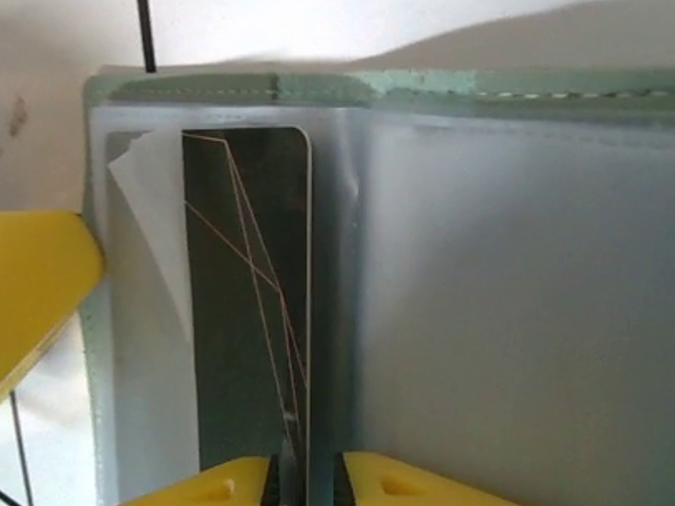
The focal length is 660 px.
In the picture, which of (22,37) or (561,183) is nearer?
(561,183)

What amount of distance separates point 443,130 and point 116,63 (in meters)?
0.087

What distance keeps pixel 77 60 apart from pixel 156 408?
0.269 ft

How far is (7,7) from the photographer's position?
0.543 feet

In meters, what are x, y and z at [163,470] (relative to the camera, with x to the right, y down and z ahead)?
(-0.039, 0.048, 0.143)

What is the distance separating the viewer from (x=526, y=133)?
0.073m

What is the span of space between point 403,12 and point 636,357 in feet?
0.175

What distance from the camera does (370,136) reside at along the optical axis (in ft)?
0.291

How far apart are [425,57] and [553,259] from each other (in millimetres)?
35

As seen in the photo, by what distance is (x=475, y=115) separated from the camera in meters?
0.079

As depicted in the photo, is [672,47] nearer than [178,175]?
Yes

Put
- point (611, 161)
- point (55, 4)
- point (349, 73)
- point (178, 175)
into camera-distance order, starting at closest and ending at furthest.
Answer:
point (611, 161)
point (349, 73)
point (178, 175)
point (55, 4)

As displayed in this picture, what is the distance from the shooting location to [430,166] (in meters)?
0.080

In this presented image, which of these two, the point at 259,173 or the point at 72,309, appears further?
the point at 72,309

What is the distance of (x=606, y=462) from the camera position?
0.072 m

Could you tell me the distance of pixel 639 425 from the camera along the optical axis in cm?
7.0

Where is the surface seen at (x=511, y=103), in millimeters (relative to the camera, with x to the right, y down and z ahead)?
(21, -18, 80)

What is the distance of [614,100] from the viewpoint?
0.073m

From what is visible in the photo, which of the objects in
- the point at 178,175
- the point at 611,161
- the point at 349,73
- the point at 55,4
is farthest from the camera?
the point at 55,4

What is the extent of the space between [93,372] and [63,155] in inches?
2.23

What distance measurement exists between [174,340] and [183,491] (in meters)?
0.055

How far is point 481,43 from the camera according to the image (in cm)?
8.5

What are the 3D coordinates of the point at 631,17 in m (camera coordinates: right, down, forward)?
(0.032, -0.026, 0.073)
